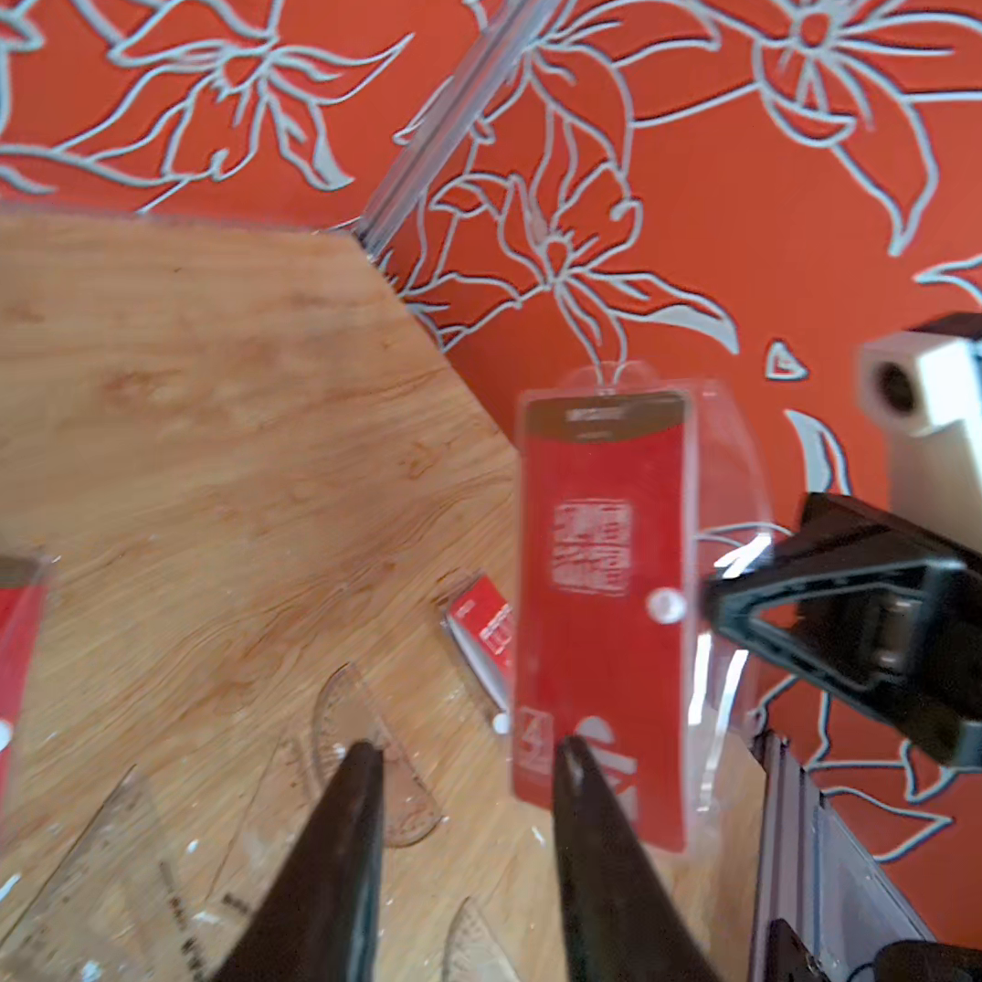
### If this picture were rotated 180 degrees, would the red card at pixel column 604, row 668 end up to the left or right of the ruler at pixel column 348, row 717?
left

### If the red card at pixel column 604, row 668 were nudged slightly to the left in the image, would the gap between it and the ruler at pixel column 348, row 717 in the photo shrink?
yes

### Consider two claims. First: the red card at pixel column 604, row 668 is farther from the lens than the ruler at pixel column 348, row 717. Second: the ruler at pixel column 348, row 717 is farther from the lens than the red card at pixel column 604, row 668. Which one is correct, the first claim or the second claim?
the second claim

